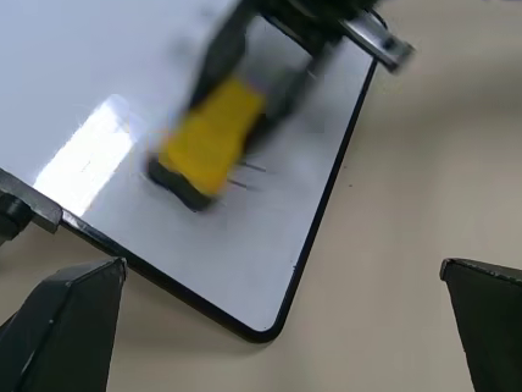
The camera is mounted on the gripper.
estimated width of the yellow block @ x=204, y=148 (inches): 1.1
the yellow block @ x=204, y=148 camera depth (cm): 20.9
